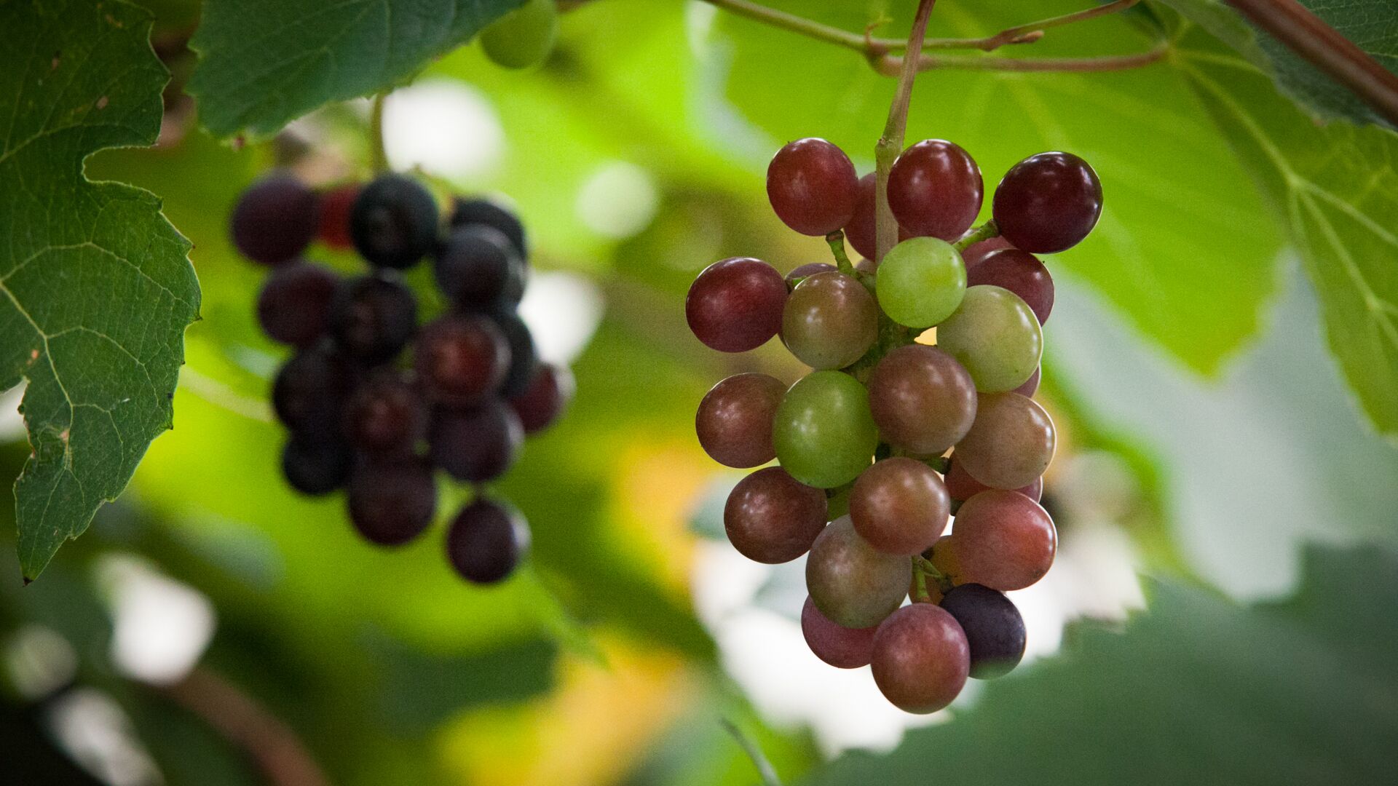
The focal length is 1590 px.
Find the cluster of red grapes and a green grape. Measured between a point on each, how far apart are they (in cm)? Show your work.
Cluster of red grapes: at (899, 407), depth ≈ 23.3 cm
Green grape: at (825, 429), depth ≈ 23.9 cm
Offset in the image plane ≈ 1.1 cm
Depth offset = 23.9 - 23.3 = 0.6 cm
Total distance = √(offset in the image plane² + depth offset²) = √(1.1² + 0.6²) = 1.3 cm
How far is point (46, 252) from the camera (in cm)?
27.2
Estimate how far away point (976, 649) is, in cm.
24.5
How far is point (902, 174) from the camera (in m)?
0.244
